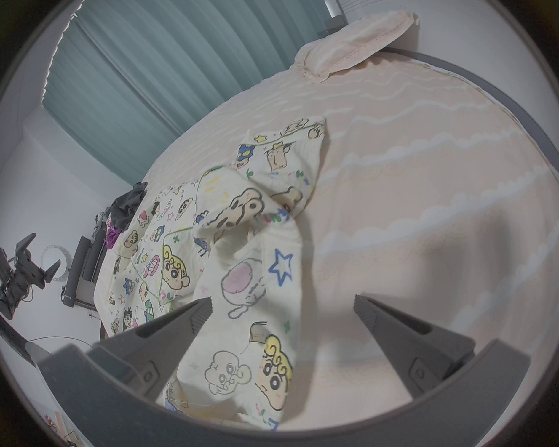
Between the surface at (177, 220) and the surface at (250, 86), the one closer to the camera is the surface at (177, 220).
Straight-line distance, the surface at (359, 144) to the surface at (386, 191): 72 mm.
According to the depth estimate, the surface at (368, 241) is 104 mm from the camera.
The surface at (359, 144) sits 151 mm from the camera.
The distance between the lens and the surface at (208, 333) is 119 mm.
